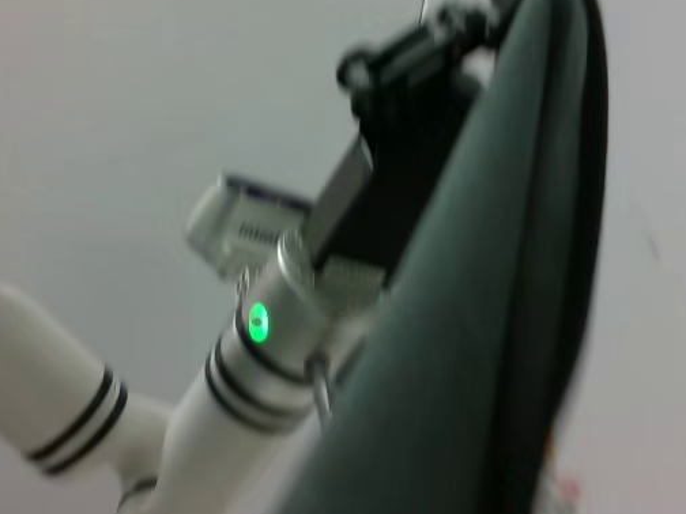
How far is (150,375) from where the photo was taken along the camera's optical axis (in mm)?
665

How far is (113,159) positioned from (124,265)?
87 mm

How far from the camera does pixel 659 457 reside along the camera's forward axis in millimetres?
699

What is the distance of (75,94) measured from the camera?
67.0 cm

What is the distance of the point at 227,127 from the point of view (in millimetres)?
679

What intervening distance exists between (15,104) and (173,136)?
127 mm

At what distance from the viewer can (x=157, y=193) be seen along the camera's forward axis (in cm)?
67.2

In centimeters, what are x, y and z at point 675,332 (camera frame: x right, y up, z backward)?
(28.1, -6.4, -70.5)

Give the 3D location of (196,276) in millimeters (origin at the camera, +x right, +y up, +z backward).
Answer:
(-119, -16, -671)

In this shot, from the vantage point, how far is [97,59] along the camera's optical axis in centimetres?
67.3

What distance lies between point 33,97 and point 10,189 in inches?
3.04

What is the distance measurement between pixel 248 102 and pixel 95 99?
0.404 ft

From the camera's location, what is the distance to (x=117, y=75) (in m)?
0.674

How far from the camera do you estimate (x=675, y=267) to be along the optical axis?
707mm

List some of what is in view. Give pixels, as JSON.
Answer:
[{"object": "towel", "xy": [460, 375]}]
